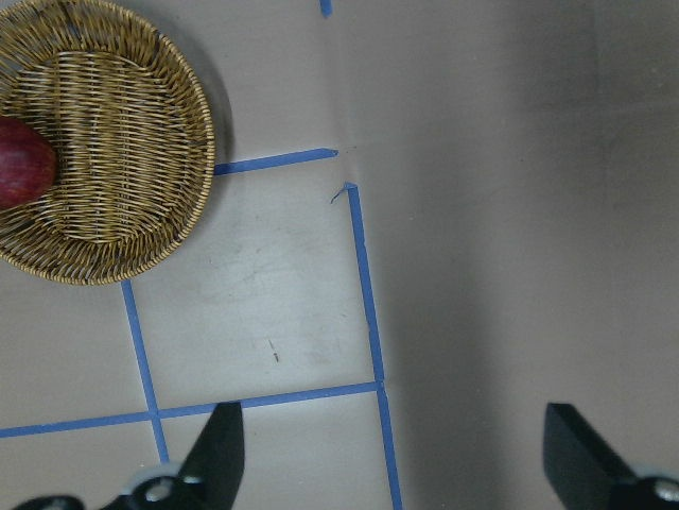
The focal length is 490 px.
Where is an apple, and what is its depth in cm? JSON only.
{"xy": [27, 154], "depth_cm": 41.1}
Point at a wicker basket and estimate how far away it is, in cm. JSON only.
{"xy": [90, 74], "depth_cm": 45.3}
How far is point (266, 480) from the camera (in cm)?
51.3
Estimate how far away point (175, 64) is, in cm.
42.1
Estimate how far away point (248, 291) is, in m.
0.484
